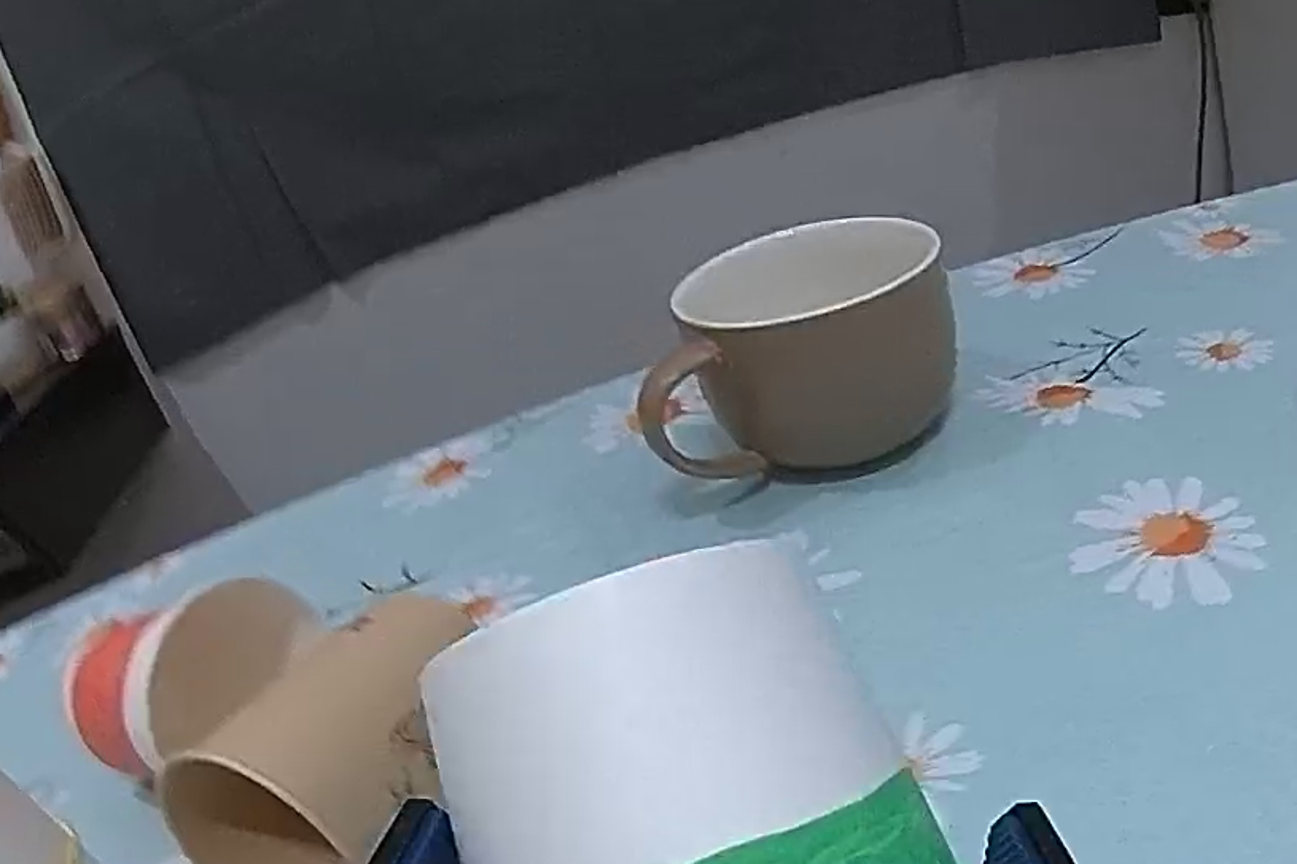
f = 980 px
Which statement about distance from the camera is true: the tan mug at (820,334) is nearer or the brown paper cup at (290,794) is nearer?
The brown paper cup is nearer.
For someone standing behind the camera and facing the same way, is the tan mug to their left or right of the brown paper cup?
Right.
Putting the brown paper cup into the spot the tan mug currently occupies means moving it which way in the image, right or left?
Right.
